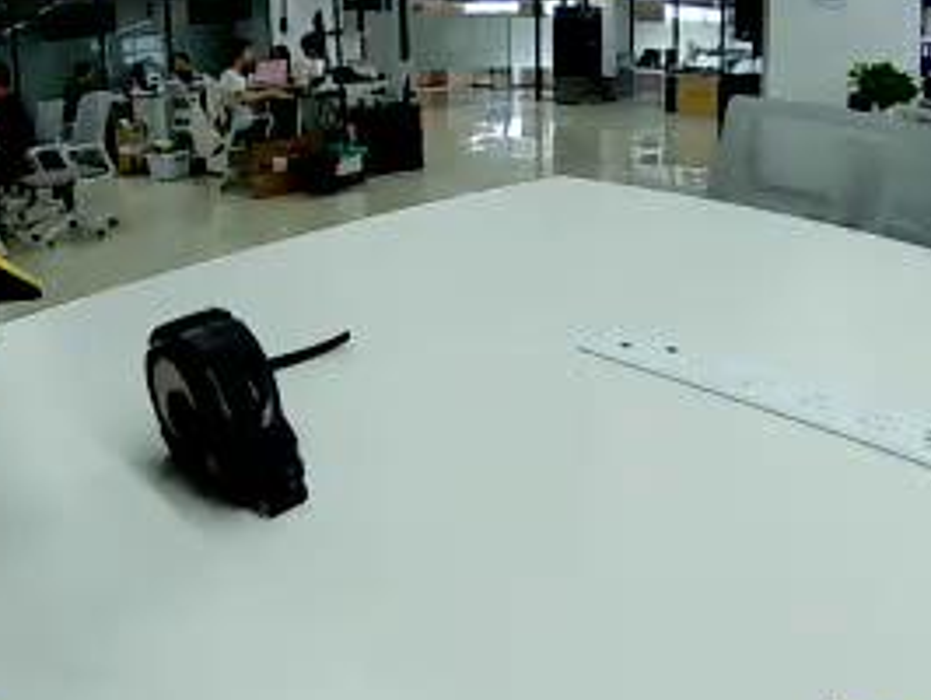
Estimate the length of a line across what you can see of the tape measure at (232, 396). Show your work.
True size ≈ 8.6 cm
Edges: (209, 493), (249, 329)
Size in pixels = √((249 - 209)² + (493 - 329)²) = 169 px
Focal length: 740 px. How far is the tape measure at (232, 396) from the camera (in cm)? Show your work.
Distance = focal length × true size / size in pixels = 740 × 8.6 / 169 = 37.7 cm
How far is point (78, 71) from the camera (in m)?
5.21
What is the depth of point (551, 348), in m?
0.53
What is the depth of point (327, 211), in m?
4.20
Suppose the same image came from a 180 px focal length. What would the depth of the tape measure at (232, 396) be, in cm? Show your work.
Distance = focal length × true size / size in pixels = 180 × 8.6 / 169 = 9.2 cm
